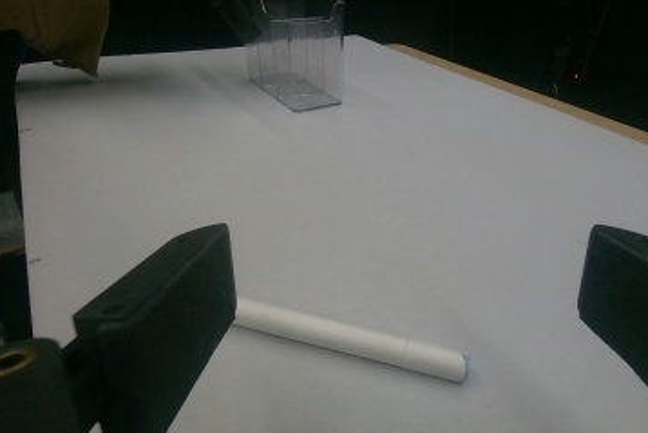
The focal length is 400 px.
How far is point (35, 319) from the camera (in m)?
0.184
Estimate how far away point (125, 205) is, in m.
0.261
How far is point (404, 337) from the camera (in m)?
0.178
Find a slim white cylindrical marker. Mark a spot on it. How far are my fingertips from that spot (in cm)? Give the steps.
Where the fingertips would meet: at (394, 238), depth ~ 11.2 cm
Slim white cylindrical marker: at (408, 354), depth ~ 17.1 cm
Forward = object depth - fingertip depth = 17.1 - 11.2 = 5.9 cm
Right of the fingertips ~ 1.1 cm
Down from the fingertips ~ 5.4 cm
Distance = sqrt(forward**2 + right**2 + down**2) = sqrt(5.9**2 + 1.1**2 + 5.4**2) = 8.1 cm
